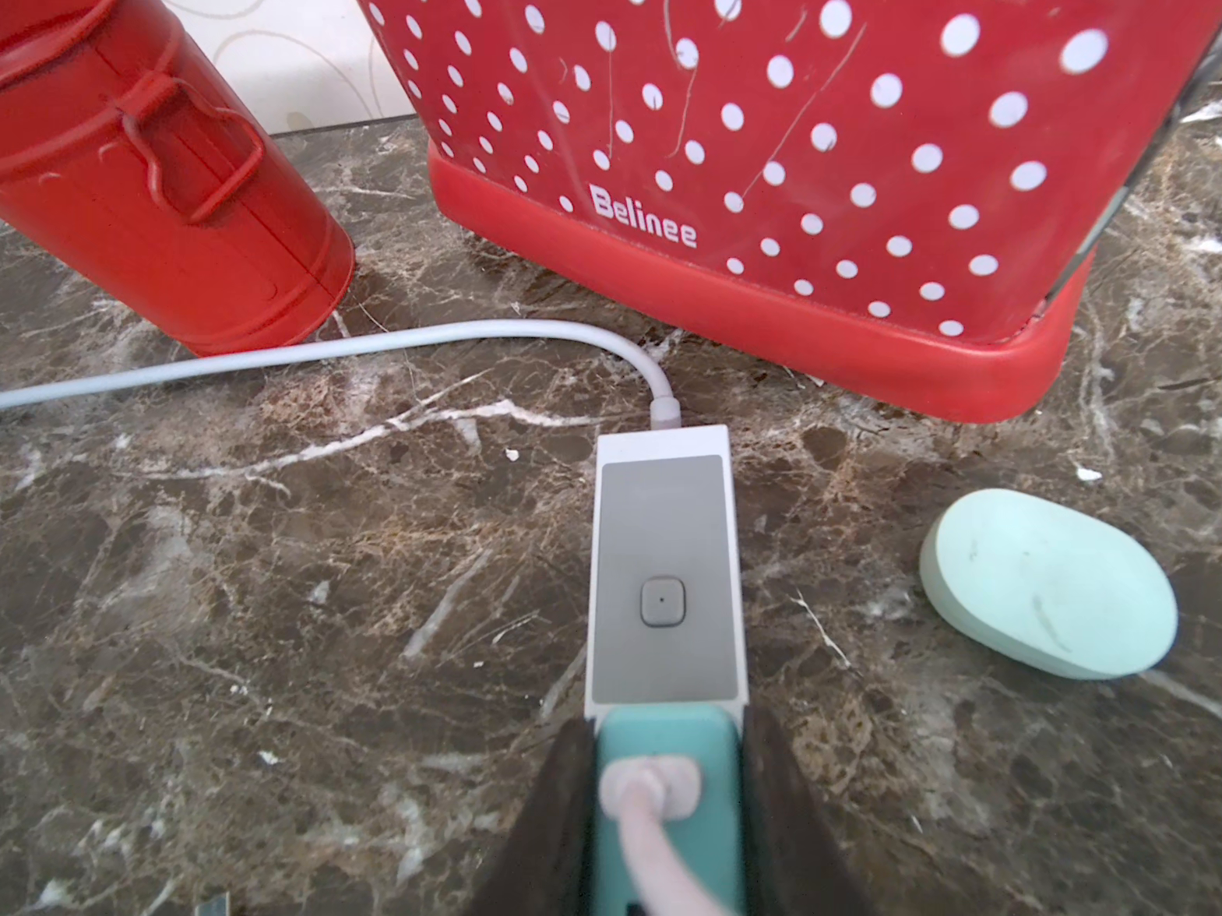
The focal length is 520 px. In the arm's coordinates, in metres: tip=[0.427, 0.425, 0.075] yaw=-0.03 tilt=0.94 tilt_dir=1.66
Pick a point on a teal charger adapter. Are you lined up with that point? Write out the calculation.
Teal charger adapter: pixel (665, 758)
Going straight down, the gripper lands at: (672, 744)
Gap right in the image ≈ 0.002 m
Gap up in the image ≈ -0.001 m
Image right, in the arm's axes = (cos(yaw), sin(yaw)) = (cos(-0.03), sin(-0.03)) = (1.000, -0.030)
Image up, in the arm's axes = (-sin(yaw), cos(yaw)) = (0.030, 1.000)
Move = gap right * image right + gap up * image up = 0.002 * (1.000, -0.030) + (-0.001) * (0.030, 1.000) = (0.002, -0.001) m
Goal = tip + move = (0.427, 0.425) + (0.002, -0.001) = (0.429, 0.424) m
Distance to move = sqrt(0.002^2 + (-0.001)^2) = 0.002 m
Lined up (within 0.02 m)? 0.002 < 0.02, so yes
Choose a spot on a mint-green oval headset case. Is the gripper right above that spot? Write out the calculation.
Mint-green oval headset case: pixel (1047, 583)
Going straight down, the gripper lands at: (672, 744)
Gap right in the image ≈ 0.094 m
Gap up in the image ≈ 0.036 m
Image right, in the arm's axes = (cos(yaw), sin(yaw)) = (cos(-0.03), sin(-0.03)) = (1.000, -0.030)
Image up, in the arm's axes = (-sin(yaw), cos(yaw)) = (0.030, 1.000)
Move = gap right * image right + gap up * image up = 0.094 * (1.000, -0.030) + 0.036 * (0.030, 1.000) = (0.095, 0.033) m
Goal = tip + move = (0.427, 0.425) + (0.095, 0.033) = (0.522, 0.458) m
Distance to move = sqrt(0.095^2 + 0.033^2) = 0.101 m
Lined up (within 0.02 m)? 0.101 >= 0.02, so no
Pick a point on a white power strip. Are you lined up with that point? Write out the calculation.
White power strip: pixel (661, 547)
Going straight down, the gripper lands at: (672, 744)
Gap right in the image ≈ -0.009 m
Gap up in the image ≈ 0.047 m
Image right, in the arm's axes = (cos(yaw), sin(yaw)) = (cos(-0.03), sin(-0.03)) = (1.000, -0.030)
Image up, in the arm's axes = (-sin(yaw), cos(yaw)) = (0.030, 1.000)
Move = gap right * image right + gap up * image up = -0.009 * (1.000, -0.030) + 0.047 * (0.030, 1.000) = (-0.008, 0.047) m
Goal = tip + move = (0.427, 0.425) + (-0.008, 0.047) = (0.419, 0.472) m
Distance to move = sqrt((-0.008)^2 + 0.047^2) = 0.048 m
Lined up (within 0.02 m)? 0.048 >= 0.02, so no
